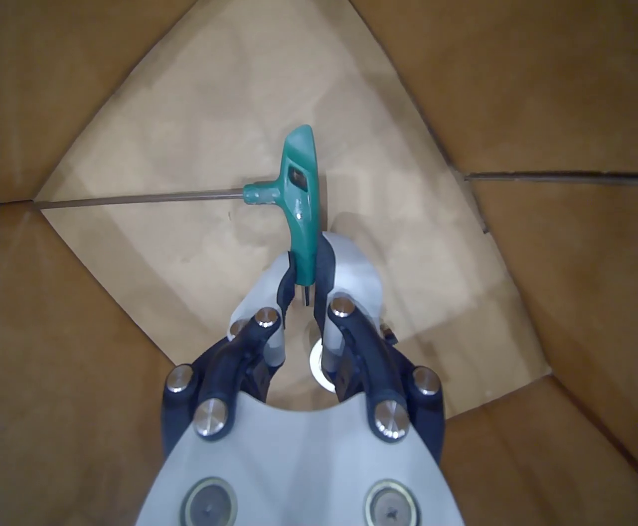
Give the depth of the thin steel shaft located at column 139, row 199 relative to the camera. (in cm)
13.5
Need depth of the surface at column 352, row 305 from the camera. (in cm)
8.5
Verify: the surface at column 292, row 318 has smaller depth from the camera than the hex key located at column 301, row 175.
No.
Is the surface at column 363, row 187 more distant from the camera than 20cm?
No.
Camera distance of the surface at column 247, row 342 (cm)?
7.8
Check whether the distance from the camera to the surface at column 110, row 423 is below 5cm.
No.
